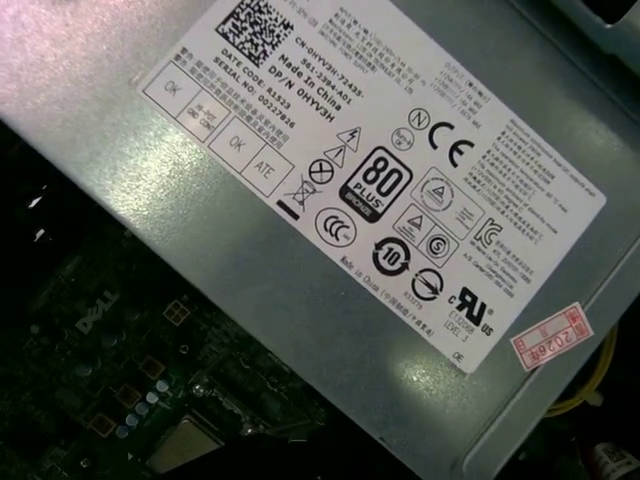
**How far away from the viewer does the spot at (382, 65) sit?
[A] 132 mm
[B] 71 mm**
[B] 71 mm

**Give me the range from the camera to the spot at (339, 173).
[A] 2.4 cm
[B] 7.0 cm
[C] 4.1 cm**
[B] 7.0 cm

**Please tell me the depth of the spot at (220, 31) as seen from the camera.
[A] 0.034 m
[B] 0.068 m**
[B] 0.068 m

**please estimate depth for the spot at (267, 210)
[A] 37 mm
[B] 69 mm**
[B] 69 mm

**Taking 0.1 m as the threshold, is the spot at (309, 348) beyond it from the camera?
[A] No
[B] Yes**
[A] No

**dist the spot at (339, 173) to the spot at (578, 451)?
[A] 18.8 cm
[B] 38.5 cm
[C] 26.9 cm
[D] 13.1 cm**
[A] 18.8 cm

